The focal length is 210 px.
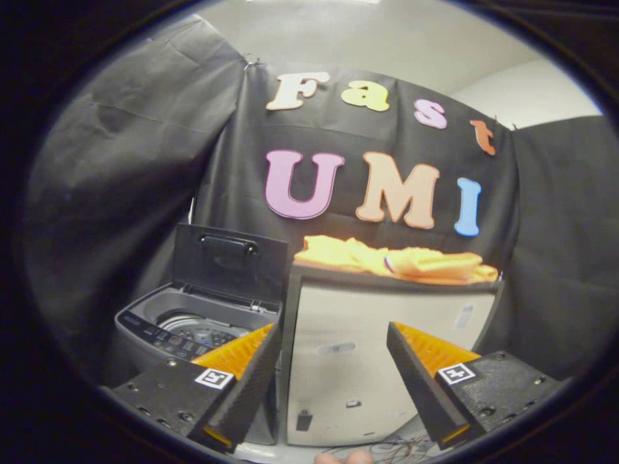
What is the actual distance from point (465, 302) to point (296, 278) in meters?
0.258

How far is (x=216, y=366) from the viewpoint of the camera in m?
0.079

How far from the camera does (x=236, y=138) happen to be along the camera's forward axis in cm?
75.8

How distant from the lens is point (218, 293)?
56.2 centimetres

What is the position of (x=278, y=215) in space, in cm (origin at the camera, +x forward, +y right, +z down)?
(81.1, -11.9, -7.3)

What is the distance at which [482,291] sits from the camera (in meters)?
0.238

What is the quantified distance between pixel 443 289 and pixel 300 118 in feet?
2.798

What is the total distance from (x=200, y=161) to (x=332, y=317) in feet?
2.489

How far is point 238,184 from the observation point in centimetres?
80.6

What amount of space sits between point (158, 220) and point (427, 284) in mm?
773

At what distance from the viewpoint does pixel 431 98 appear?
75.4 cm

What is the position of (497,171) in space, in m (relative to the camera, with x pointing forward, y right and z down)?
(0.744, 0.975, -0.393)

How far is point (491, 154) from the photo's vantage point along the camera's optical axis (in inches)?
29.24

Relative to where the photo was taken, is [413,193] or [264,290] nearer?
[264,290]

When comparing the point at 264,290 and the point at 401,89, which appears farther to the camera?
the point at 401,89

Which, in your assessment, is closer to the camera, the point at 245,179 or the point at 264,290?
the point at 264,290

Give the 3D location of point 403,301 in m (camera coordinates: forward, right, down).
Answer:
(0.244, 0.122, 0.106)

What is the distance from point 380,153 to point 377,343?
74.4 cm

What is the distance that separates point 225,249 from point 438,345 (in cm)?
54.6

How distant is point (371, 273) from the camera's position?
24.3 centimetres

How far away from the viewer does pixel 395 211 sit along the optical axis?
74.7cm
